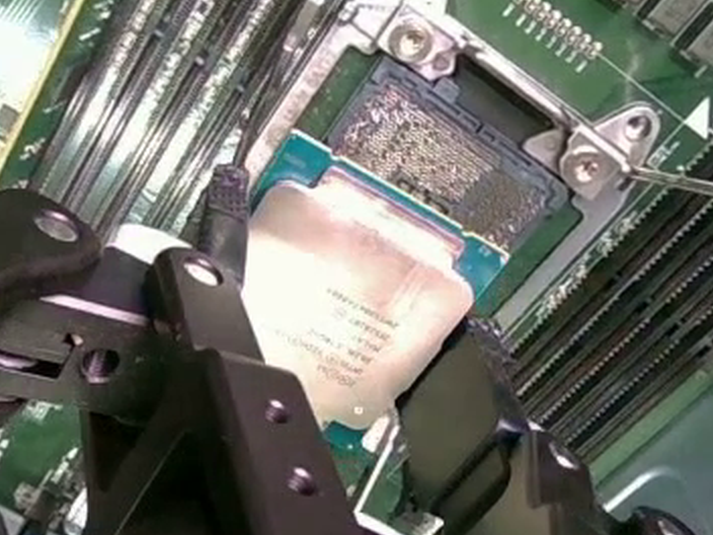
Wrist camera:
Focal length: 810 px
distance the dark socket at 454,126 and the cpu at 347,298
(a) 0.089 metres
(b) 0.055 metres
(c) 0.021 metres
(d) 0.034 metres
b
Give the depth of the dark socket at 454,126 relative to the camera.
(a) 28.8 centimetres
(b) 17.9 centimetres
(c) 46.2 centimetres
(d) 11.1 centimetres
b
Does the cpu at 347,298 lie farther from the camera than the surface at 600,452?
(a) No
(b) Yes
a
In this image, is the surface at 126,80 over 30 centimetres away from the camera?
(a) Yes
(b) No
b
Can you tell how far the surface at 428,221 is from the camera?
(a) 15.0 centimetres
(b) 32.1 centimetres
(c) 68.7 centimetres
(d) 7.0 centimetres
a
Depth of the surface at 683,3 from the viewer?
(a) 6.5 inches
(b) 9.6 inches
a
